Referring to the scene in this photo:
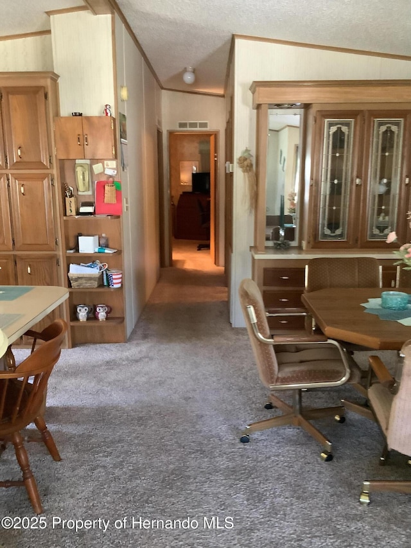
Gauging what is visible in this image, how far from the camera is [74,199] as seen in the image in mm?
3709

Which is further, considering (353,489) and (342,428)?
(342,428)

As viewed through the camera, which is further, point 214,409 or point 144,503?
point 214,409

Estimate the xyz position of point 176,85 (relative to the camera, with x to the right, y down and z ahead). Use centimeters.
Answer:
(-41, -270, 632)

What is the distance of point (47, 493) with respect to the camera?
2078mm

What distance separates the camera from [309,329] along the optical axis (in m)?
3.10

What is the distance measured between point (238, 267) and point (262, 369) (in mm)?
2209

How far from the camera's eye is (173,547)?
69.4 inches

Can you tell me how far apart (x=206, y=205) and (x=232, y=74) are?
5.31 meters

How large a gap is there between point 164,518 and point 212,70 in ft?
16.1

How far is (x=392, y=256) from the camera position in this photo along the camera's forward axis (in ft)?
12.9

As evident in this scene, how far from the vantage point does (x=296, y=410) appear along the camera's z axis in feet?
8.28

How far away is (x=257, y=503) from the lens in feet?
6.54

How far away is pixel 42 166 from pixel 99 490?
2617mm

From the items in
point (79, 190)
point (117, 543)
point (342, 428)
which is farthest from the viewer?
point (79, 190)

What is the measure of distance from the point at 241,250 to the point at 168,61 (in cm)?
246

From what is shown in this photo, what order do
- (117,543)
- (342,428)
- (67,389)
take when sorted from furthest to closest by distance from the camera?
(67,389) → (342,428) → (117,543)

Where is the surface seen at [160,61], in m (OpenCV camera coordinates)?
(-0.52, -2.45, 5.07)

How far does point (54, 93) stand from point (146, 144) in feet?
5.63

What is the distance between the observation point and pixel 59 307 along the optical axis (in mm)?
3895

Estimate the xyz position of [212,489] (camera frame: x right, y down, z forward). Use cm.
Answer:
(3, 102, 208)

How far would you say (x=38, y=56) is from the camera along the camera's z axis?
4.03 m

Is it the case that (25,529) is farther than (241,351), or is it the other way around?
(241,351)
